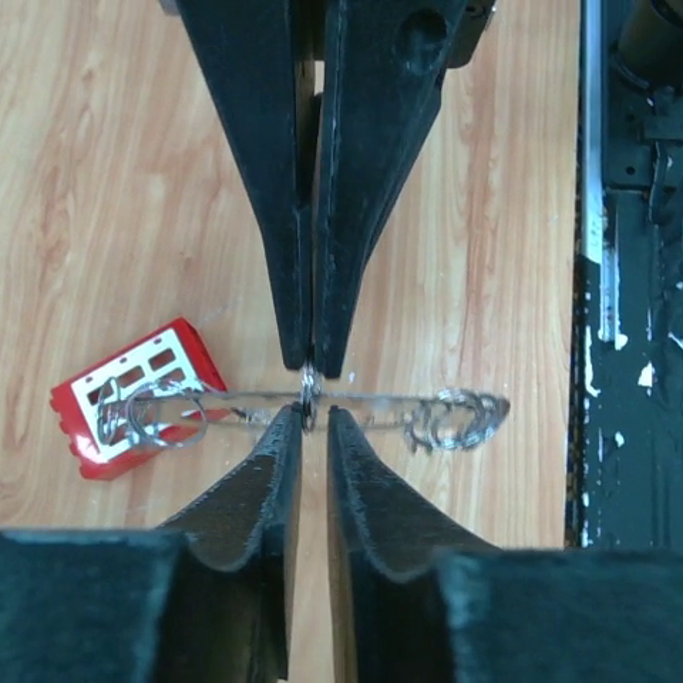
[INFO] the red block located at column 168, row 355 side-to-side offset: 9.3 centimeters left
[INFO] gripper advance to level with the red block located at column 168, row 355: 15.6 centimeters
